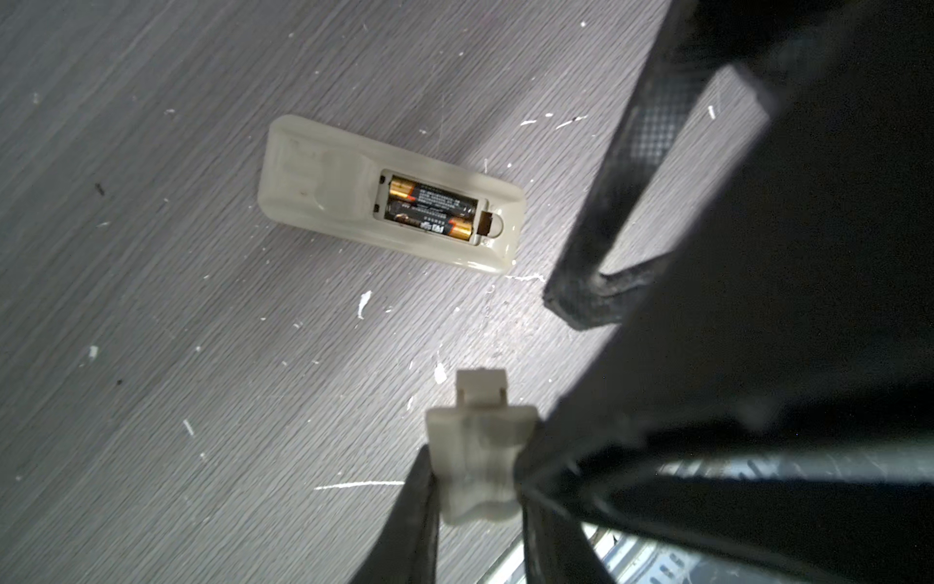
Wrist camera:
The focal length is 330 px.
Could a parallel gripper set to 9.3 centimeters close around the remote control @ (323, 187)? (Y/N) Y.
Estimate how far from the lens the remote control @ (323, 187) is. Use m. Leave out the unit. 0.156
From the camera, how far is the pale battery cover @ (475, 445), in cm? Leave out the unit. 6.9
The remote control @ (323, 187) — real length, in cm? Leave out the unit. 13.1
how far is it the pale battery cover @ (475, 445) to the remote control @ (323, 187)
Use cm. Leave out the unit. 13.6
